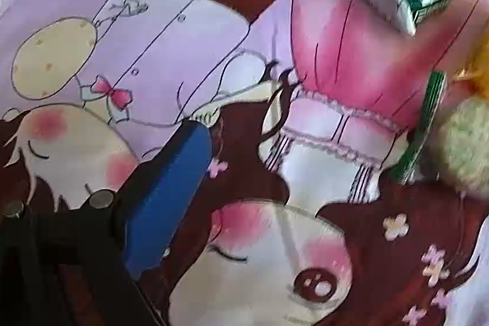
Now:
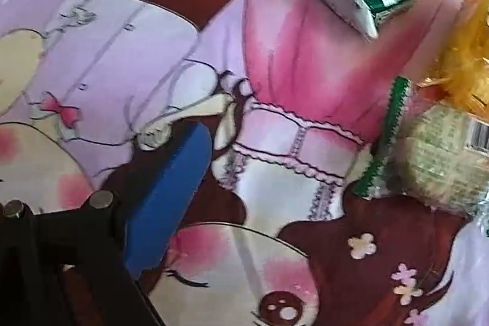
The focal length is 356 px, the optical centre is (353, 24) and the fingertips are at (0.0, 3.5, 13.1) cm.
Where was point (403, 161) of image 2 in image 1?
[437, 149]
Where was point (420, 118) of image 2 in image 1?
[454, 110]
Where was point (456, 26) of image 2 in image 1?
out of view
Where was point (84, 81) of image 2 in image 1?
[136, 67]
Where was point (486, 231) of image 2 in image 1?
out of view
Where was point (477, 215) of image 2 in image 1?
out of view
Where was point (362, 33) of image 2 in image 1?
[402, 30]
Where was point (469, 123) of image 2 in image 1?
out of view
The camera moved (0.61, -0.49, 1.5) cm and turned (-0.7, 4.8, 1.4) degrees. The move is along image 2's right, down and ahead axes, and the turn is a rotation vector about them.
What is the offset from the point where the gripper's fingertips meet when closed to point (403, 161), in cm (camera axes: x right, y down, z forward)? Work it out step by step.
Same point in image 1: (437, 149)
Lens distortion: small
Corrected for the turn = (437, 149) rotated by (0.7, -4.8, -1.4) degrees = (409, 140)
Parallax in y = 140 − 161 = -21 px
Pixels from centre = 140 − 24 = 116 px
Depth = (focal length × move down − pixels from centre × move ahead) ÷ parallax = (356 × (-0.49) − 116 × 1.5) ÷ (-21) = (-174.44 − 174) ÷ (-21) = -348.44 ÷ (-21) = 16.6 cm
Right of the camera ≈ 2.5 cm
Down from the camera ≈ 6.8 cm
From the fingertips = (right, down, depth) − fingertips = (2.5, 6.8, 16.6) − (0.0, 3.5, 13.1) = (2.5, 3.3, 3.5) cm
Between the fingers? no
